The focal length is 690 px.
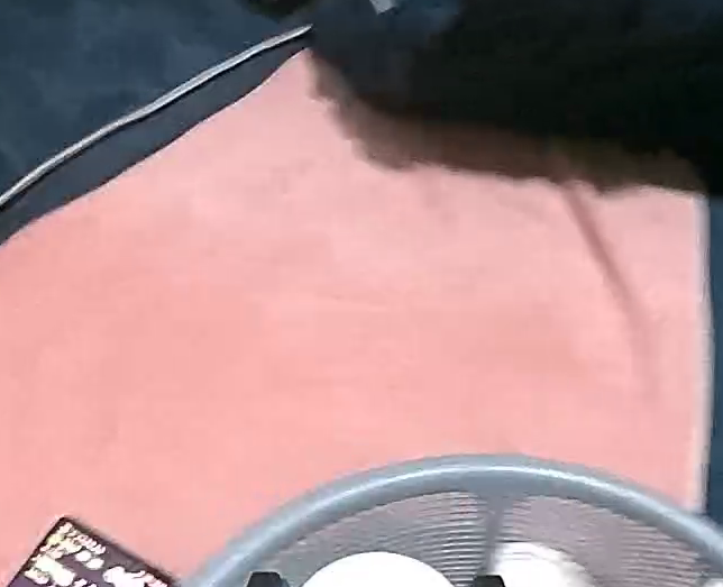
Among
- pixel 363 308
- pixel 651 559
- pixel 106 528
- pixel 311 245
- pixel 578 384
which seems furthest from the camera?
pixel 311 245

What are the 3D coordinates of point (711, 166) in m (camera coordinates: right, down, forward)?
(0.332, -0.135, 0.601)

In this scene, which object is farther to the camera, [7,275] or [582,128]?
[582,128]

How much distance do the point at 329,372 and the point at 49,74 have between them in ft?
1.322

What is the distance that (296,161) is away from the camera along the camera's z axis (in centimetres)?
58.2

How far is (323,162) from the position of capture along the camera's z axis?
58.2 cm

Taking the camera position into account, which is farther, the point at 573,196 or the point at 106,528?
the point at 573,196

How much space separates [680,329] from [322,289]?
246 mm

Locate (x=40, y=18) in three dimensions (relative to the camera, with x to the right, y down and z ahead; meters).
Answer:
(-0.319, -0.291, 0.609)

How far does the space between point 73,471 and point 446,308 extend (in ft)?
0.810

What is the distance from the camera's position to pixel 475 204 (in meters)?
0.542

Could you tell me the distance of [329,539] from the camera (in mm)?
235

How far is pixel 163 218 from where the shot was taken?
0.499 meters

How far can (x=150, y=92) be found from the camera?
60.2 cm

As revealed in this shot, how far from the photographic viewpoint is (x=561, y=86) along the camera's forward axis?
0.495 metres

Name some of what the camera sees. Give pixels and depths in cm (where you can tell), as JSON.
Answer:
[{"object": "pink sheet", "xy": [220, 370], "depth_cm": 38.2}, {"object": "round light-blue mesh basket", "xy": [478, 474]}]

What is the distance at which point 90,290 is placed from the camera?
0.422 meters

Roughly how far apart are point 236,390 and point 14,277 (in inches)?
7.13
